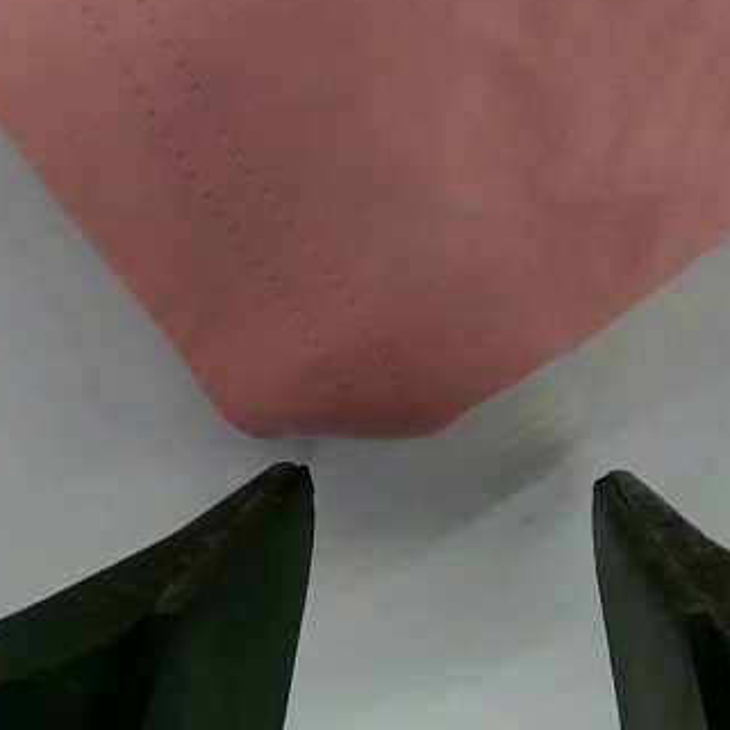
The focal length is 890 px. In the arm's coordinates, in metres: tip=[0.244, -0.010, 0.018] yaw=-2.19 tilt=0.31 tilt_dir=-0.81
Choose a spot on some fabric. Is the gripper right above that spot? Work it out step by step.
Fabric: at (387, 98)
Spot straight below the gripper: (452, 449)
Offset right in the picture ≈ -0.007 m
Offset up in the picture ≈ 0.063 m
Picture right, in the arm's axes = (cos(yaw), sin(yaw)) = (cos(-2.19), sin(-2.19)) = (-0.580, -0.814)
Picture up, in the arm's axes = (-sin(yaw), cos(yaw)) = (0.814, -0.580)
Move = offset right × picture right + offset up × picture up = -0.007 × (-0.580, -0.814) + 0.063 × (0.814, -0.580) = (0.055, -0.031) m
New position = tip + move = (0.244, -0.010) + (0.055, -0.031) = (0.299, -0.041) m
Length of the move = √(0.055² + (-0.031)²) = 0.063 m
Lined up (within 0.02 m)? 0.063 ≥ 0.02, so no
